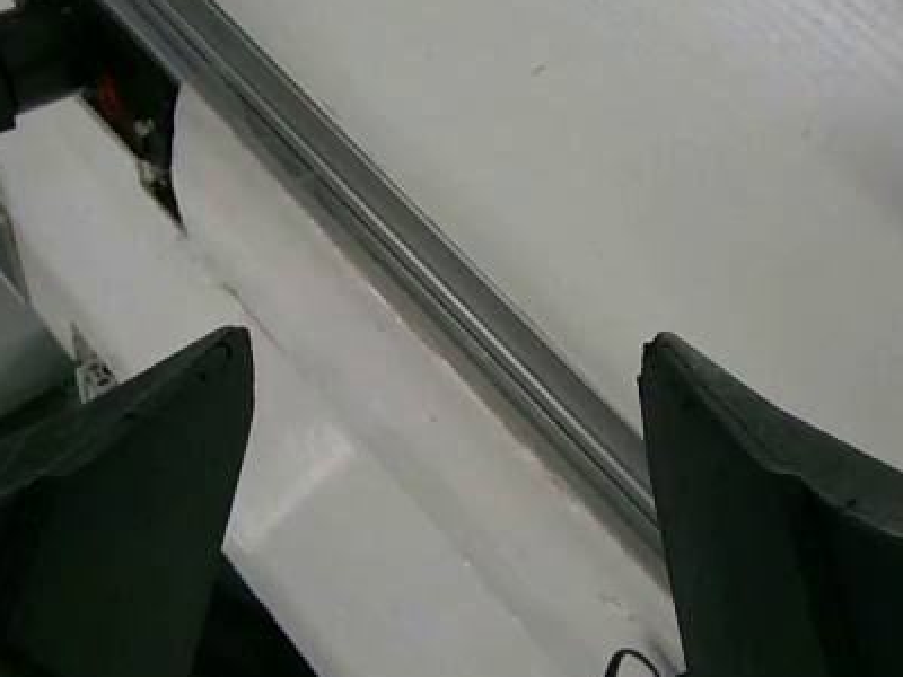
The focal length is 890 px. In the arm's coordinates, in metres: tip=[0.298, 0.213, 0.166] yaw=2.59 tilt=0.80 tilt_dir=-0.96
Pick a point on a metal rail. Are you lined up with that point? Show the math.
Metal rail: at (369, 231)
Going straight down, the gripper lands at: (840, 85)
Offset right in the image: about -0.216 m
Offset up in the image: about -0.147 m
Image right, in the arm's axes = (cos(yaw), sin(yaw)) = (cos(2.59), sin(2.59)) = (-0.852, 0.524)
Image up, in the arm's axes = (-sin(yaw), cos(yaw)) = (-0.524, -0.852)
Move = offset right * image right + offset up * image up = -0.216 * (-0.852, 0.524) + (-0.147) * (-0.524, -0.852) = (0.261, 0.012) m
Goal = tip + move = (0.298, 0.213) + (0.261, 0.012) = (0.559, 0.225) m
Length of the move = sqrt(0.261^2 + 0.012^2) = 0.261 m
Lined up (within 0.02 m)? 0.261 >= 0.02, so no
